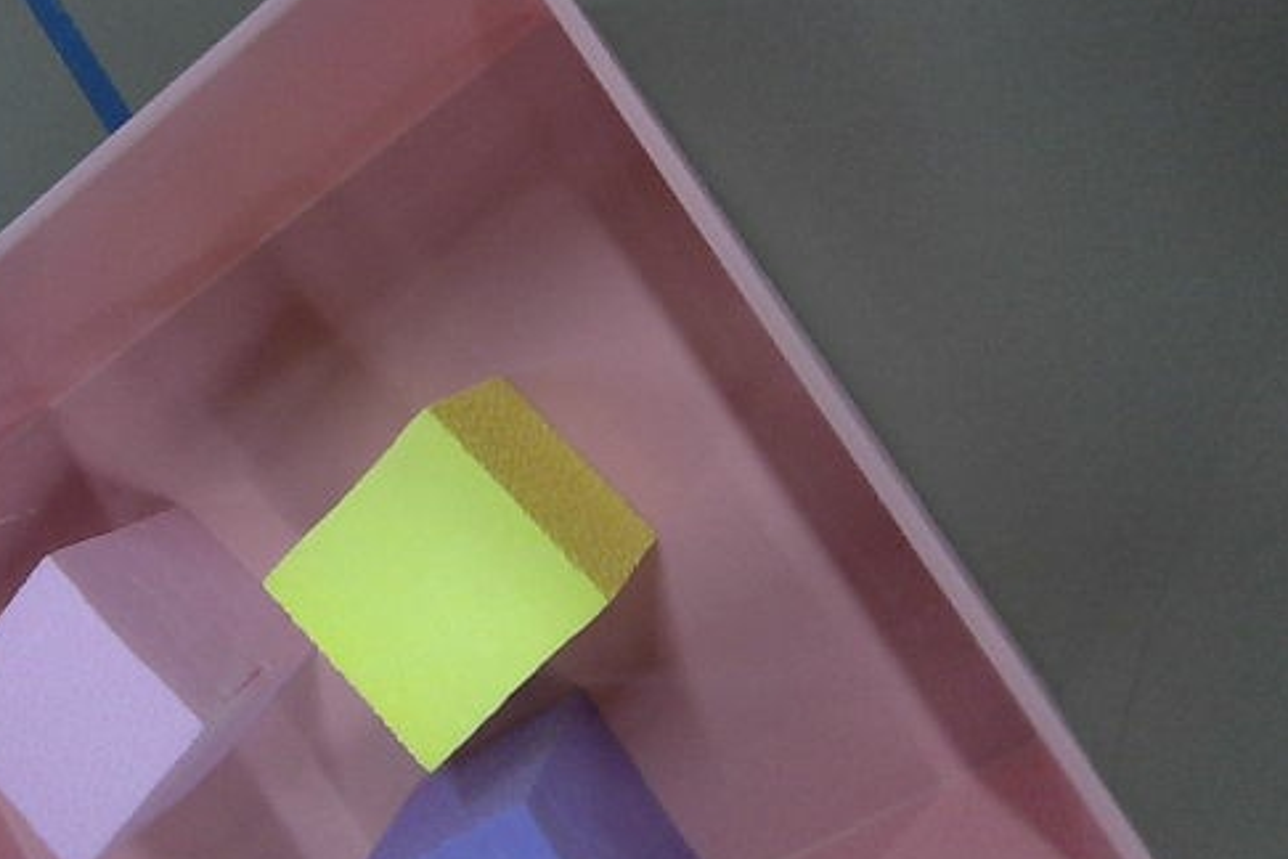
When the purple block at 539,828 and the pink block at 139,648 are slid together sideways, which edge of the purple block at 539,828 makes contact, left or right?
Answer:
left
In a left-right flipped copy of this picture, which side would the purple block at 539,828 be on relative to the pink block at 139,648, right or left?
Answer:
left
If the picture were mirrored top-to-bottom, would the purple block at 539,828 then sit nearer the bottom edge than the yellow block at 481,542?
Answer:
no
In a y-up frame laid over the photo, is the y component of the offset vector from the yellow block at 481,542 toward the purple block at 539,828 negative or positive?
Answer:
negative
